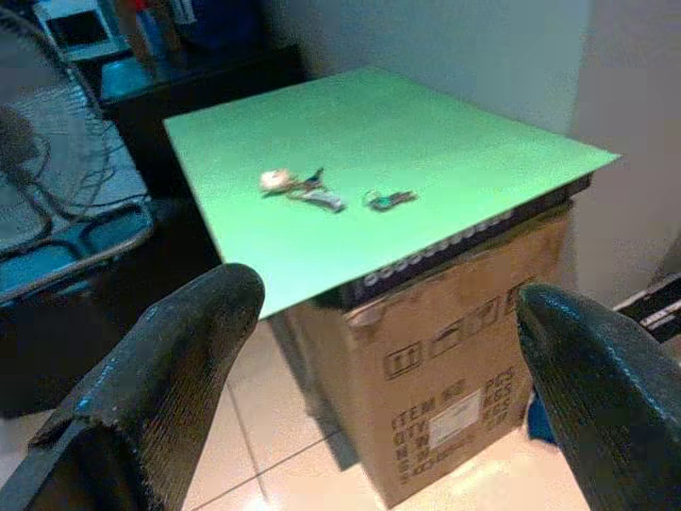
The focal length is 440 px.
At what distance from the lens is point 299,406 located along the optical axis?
0.931 meters

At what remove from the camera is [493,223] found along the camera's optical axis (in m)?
0.479

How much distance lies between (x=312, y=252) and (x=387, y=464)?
38.6cm

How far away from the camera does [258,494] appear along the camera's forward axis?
31.66 inches

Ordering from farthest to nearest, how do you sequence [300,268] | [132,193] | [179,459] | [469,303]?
[132,193] → [469,303] → [300,268] → [179,459]

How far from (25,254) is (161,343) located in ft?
3.701

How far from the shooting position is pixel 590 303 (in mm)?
83

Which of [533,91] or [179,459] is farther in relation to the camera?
[533,91]

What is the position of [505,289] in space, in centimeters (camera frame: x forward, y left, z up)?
(53.5, -19.5, -3.8)

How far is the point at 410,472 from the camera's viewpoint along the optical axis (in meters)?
0.696

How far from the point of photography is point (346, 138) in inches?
25.11

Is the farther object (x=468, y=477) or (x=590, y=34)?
(x=468, y=477)

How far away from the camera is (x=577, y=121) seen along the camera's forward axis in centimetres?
54.5

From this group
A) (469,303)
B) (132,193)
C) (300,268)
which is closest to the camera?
(300,268)

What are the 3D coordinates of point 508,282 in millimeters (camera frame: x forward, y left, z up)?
(531, -196, -30)

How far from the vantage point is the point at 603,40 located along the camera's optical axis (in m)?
0.491

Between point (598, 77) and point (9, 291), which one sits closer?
point (598, 77)

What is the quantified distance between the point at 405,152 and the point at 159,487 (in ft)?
1.806

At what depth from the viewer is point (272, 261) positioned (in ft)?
1.418

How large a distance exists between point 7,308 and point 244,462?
21.75 inches

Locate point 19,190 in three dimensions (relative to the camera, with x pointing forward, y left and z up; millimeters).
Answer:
(866, 656, 138)

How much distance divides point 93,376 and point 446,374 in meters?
0.553

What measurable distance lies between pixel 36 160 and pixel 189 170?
468mm
